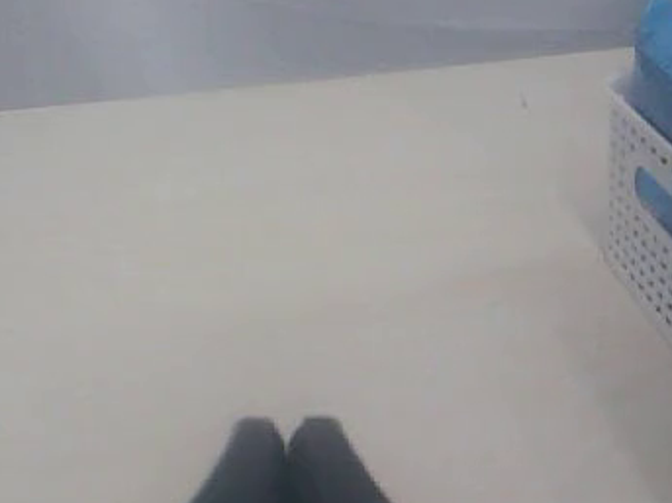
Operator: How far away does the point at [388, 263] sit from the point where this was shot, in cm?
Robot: 49.2 cm
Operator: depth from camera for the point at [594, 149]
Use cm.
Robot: 59.1 cm
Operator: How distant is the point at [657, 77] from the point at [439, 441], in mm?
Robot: 179 mm
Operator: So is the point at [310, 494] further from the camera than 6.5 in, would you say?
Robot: no
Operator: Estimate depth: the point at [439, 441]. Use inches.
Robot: 15.1 in
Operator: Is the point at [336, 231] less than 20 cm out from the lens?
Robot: no
